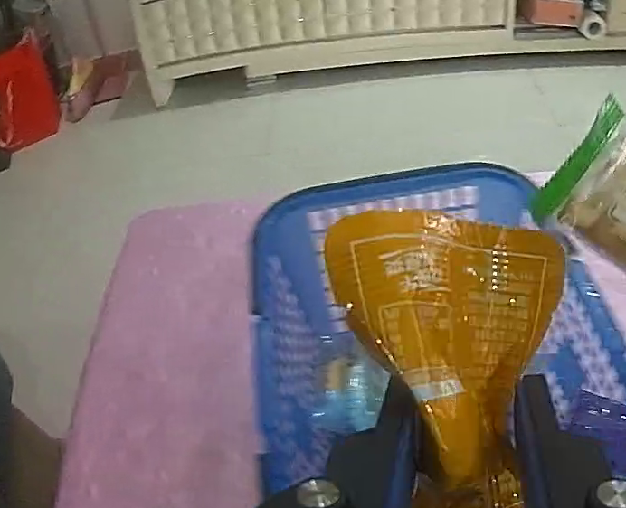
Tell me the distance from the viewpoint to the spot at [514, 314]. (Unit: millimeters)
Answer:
Approximately 106 millimeters.
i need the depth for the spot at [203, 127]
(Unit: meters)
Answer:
Approximately 1.539 meters.
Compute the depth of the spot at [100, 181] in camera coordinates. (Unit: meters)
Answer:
Approximately 1.460 meters.
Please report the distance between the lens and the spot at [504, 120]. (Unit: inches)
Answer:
Approximately 52.7 inches.
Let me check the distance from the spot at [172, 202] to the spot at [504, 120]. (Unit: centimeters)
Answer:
Approximately 86.4 centimeters.
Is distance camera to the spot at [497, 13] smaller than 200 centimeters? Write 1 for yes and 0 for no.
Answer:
1
